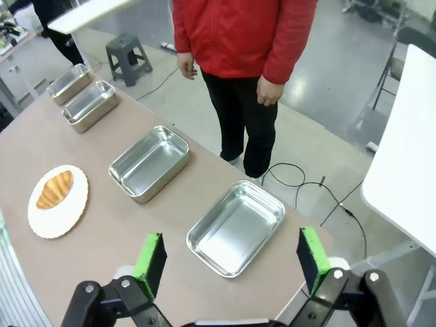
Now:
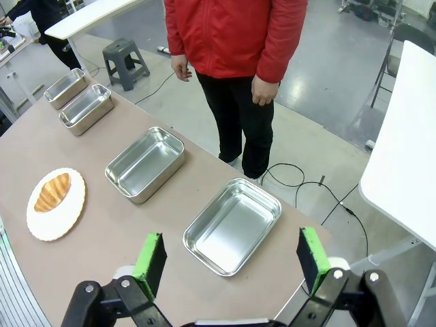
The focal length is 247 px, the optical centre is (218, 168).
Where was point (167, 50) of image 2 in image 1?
[171, 47]
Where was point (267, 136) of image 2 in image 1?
[270, 136]
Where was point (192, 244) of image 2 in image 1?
[195, 244]
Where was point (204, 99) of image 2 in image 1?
[207, 98]
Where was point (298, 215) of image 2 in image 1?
[298, 216]
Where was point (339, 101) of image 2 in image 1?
[341, 102]
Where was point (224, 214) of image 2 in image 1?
[227, 215]
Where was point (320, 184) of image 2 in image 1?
[320, 184]
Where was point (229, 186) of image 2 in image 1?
[233, 187]
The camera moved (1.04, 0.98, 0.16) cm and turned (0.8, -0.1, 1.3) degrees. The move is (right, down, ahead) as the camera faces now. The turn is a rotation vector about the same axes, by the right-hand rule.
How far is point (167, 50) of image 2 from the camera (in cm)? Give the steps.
In image 1: (171, 47)
Lens distortion: too large to triangulate
Depth ≈ 250.4 cm
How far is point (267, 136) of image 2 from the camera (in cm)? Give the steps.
In image 1: (270, 136)
Lens distortion: small
Without the rotation = (270, 136) rotated by (-0.8, 0.1, -1.3) degrees = (270, 138)
Parallax in x = 270 - 267 = 3 px, too small to triangulate
Depth ≈ 117.7 cm
